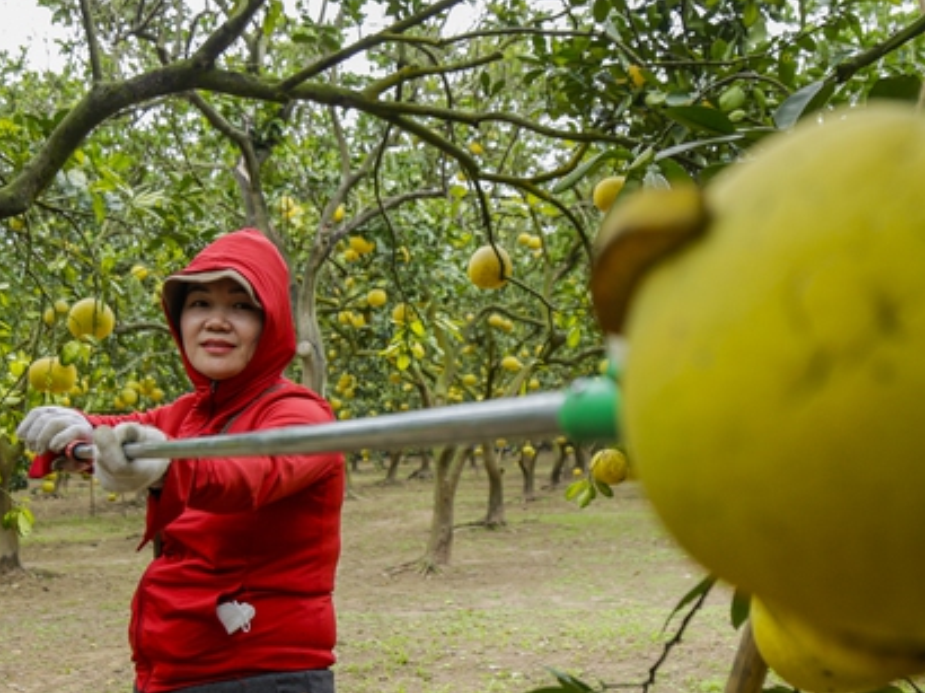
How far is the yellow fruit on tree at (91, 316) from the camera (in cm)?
409.8
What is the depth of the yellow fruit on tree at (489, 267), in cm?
397.6
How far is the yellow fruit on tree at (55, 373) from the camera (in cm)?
376.4
